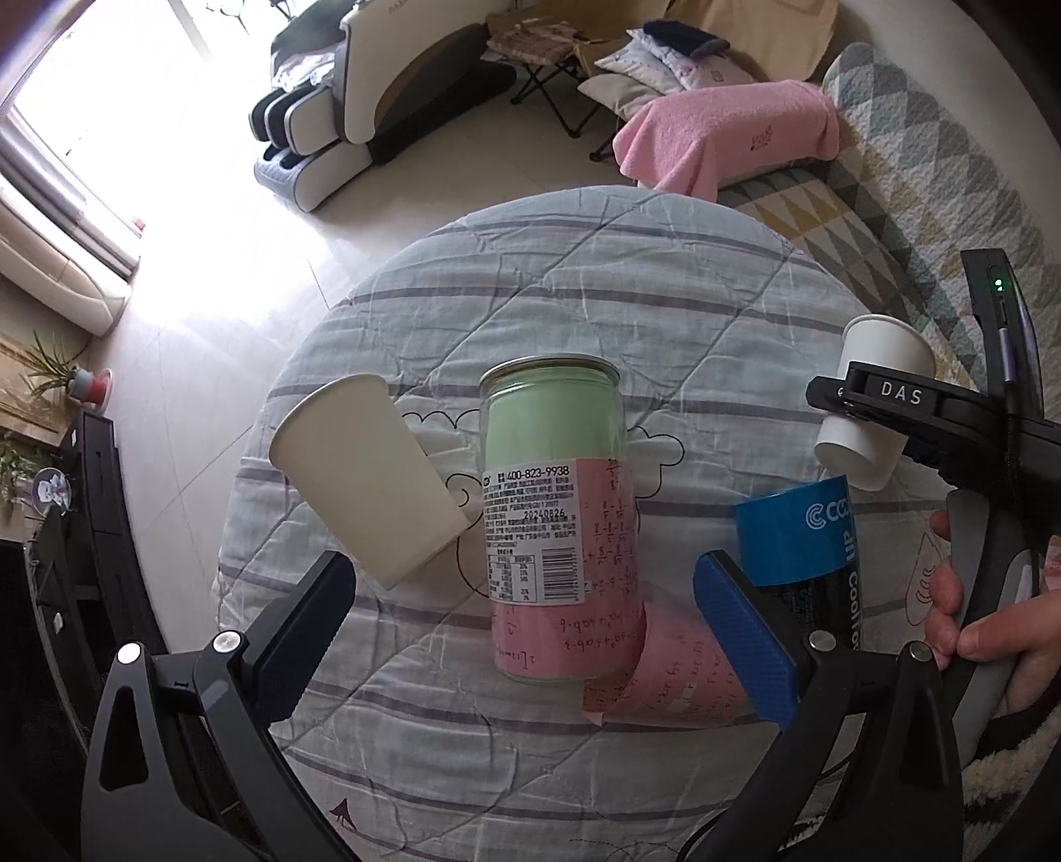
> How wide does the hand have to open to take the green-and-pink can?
The green-and-pink can is roughly 0.061 metres across.
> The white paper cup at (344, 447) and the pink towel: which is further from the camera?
Ranking the white paper cup at (344, 447) and the pink towel by depth, the farther comes out as the pink towel.
